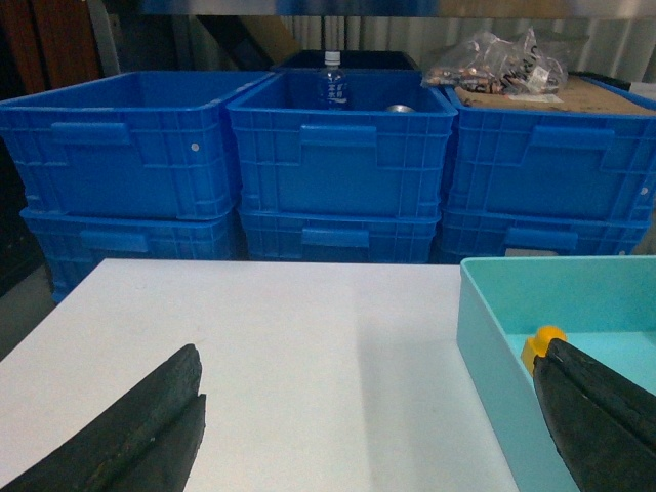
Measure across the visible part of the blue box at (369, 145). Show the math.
Real size: about 29.0 cm
Opposite edges: (239, 145), (445, 145)
Size in pixels = 445 - 239 = 206 px
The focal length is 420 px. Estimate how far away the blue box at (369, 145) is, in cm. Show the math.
Depth = focal length * real size / size in pixels = 420 * 29.0 / 206 = 59.1 cm
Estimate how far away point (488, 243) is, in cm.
67.4
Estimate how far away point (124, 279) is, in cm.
57.8
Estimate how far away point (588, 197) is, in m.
0.621
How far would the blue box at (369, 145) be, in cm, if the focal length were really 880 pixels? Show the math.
Depth = focal length * real size / size in pixels = 880 * 29.0 / 206 = 123.9 cm
